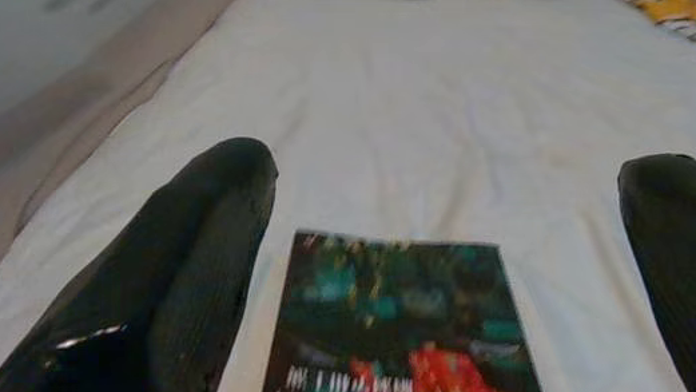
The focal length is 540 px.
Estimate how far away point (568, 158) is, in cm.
52.5
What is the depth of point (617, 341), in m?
0.328
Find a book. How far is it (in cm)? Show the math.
Location: (400, 349)
Opposite edges: (274, 339), (524, 339)
Size in the image = 524 - 274 = 250 px
Real size ≈ 14.6 cm
Distance = focal length × real size / size in the image = 540 × 14.6 / 250 = 31.5 cm
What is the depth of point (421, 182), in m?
0.472
